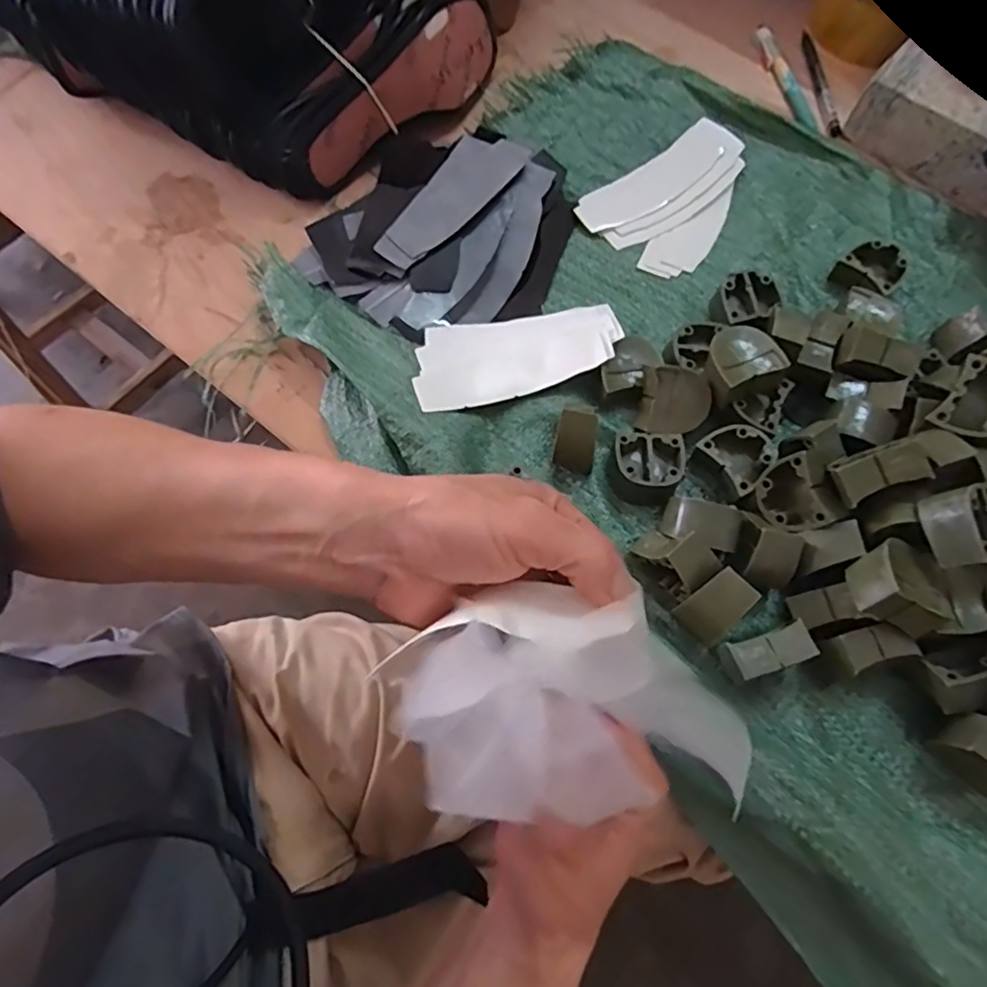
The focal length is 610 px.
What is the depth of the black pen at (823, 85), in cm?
53.6
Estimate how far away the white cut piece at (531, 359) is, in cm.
42.4
